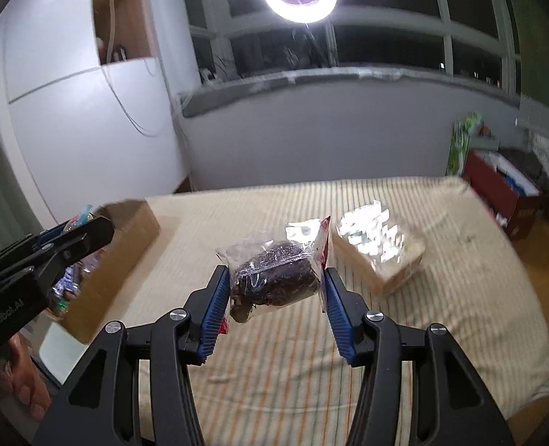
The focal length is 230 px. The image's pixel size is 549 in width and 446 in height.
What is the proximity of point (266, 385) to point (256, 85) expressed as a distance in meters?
0.776

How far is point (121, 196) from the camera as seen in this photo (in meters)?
0.527

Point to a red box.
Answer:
(500, 190)

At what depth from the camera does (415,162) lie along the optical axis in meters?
0.742

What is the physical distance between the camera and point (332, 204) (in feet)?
1.149

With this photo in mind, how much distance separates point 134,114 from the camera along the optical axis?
0.545m

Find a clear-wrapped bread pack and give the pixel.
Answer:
(378,246)

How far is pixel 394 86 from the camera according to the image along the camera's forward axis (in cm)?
57.9

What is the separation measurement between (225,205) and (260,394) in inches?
12.35

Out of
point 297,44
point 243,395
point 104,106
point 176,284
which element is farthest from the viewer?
point 297,44

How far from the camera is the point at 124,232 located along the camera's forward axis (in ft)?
0.913

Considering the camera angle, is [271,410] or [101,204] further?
[101,204]

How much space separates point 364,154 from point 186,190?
0.717m

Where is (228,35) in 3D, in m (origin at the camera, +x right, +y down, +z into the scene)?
(-0.291, -1.185, 1.052)

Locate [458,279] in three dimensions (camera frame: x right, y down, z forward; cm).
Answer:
(21.7, 6.9, 19.6)

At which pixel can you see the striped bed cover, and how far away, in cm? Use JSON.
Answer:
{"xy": [291, 367], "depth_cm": 17.5}

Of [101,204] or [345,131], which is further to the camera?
[345,131]

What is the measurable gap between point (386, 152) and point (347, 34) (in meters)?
0.926

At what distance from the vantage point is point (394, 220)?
0.263 meters

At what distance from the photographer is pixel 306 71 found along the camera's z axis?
0.625m
